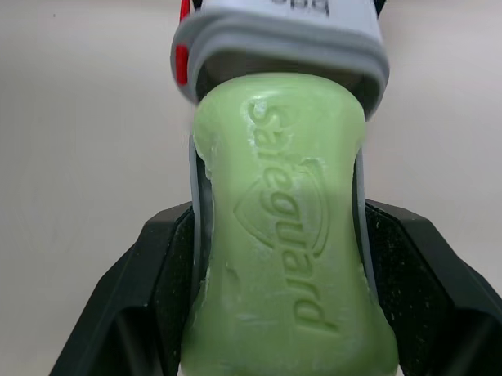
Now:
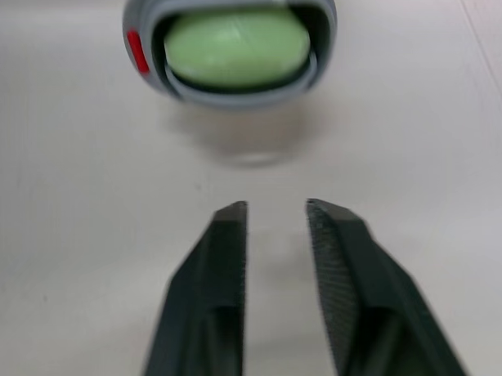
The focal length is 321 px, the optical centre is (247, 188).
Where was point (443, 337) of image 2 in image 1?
on the gripper
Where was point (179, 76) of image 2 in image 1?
moved
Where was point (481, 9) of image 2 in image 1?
out of view
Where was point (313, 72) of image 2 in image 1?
moved
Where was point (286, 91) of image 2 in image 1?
moved
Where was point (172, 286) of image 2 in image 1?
on the gripper
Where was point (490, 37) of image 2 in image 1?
out of view
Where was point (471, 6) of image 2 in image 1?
out of view
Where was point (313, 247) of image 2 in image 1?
on the gripper
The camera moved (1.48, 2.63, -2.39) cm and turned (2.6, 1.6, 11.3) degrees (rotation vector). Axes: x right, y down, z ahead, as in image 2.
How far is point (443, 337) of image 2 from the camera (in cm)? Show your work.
In image 1: it moves with the camera, so can't triangulate
Depth by eye ≈ 6.1 cm
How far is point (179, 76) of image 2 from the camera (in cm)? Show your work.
In image 1: it moved, so can't triangulate
Depth by eye ≈ 10.1 cm
